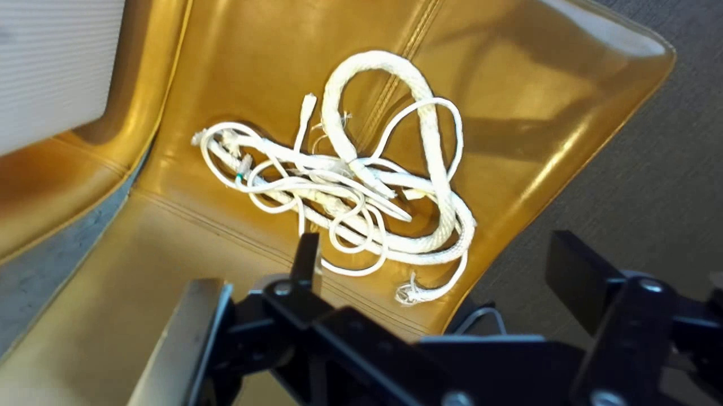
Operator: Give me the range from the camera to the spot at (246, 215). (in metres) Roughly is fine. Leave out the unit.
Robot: 0.51
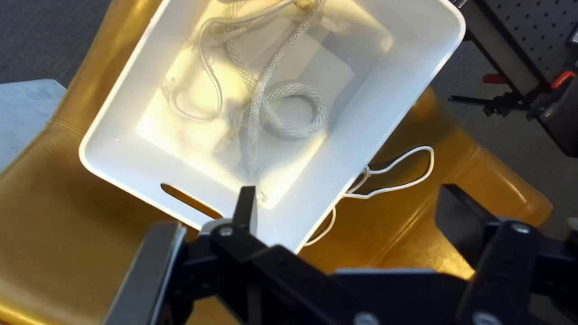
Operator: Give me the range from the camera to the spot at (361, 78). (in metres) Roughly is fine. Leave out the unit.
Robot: 0.54
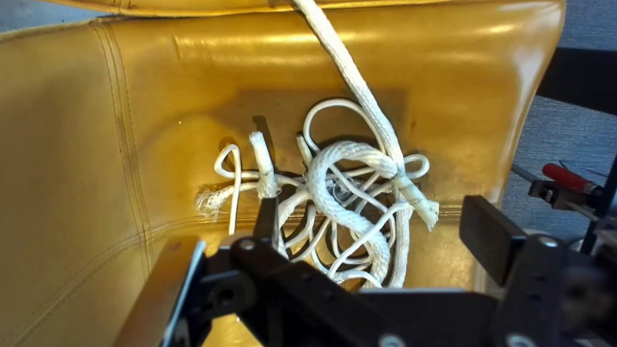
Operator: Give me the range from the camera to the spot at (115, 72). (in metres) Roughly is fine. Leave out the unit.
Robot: 0.29
